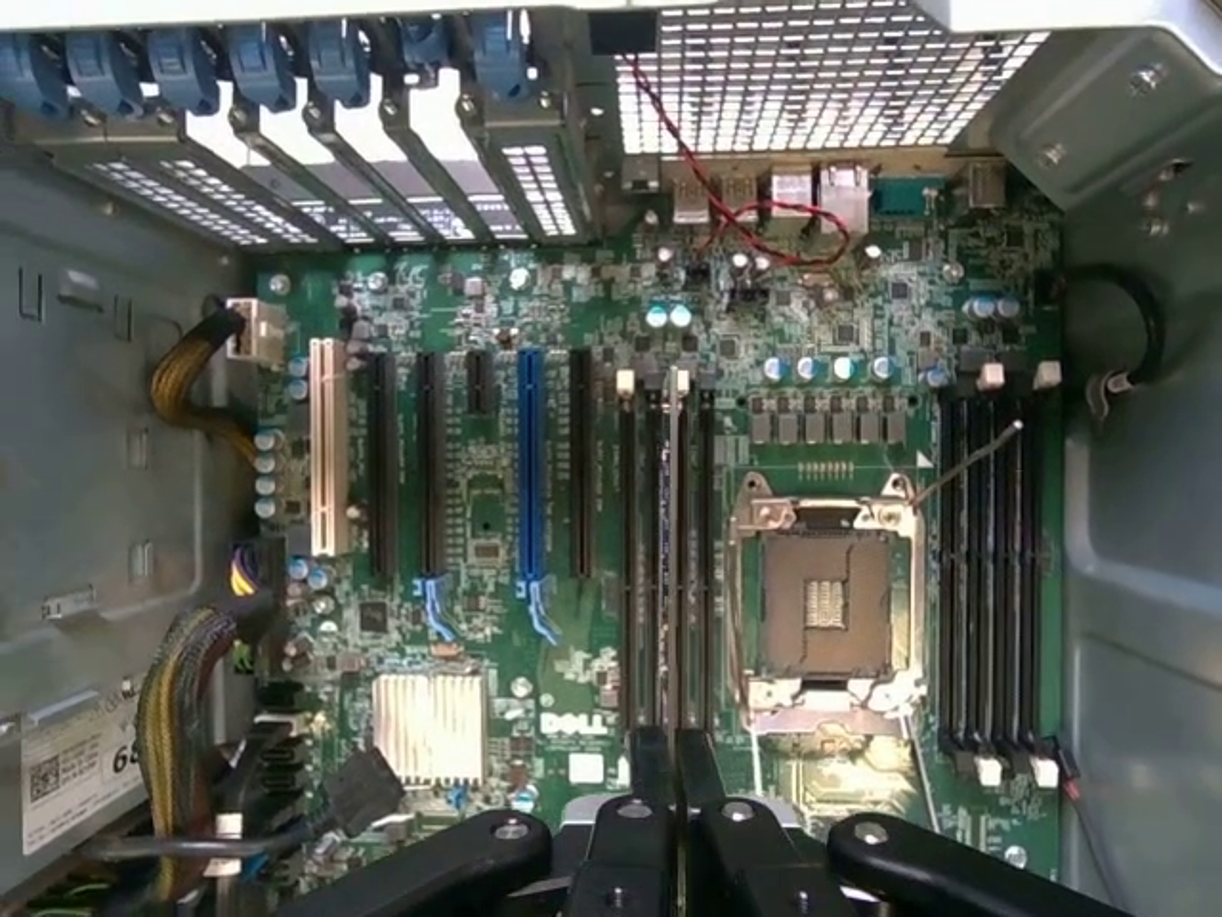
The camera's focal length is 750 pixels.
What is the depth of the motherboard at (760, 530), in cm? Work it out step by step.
Real size ≈ 30.8 cm
Edge pixels: (287, 539), (1059, 525)
Size in the image = √((1059 - 287)² + (539 - 525)²) = 772 px
Distance from the camera = focal length × real size / size in the image = 750 × 30.8 / 772 = 29.9 cm
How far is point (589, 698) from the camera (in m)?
0.304
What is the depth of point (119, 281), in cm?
24.3
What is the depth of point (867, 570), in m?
0.295
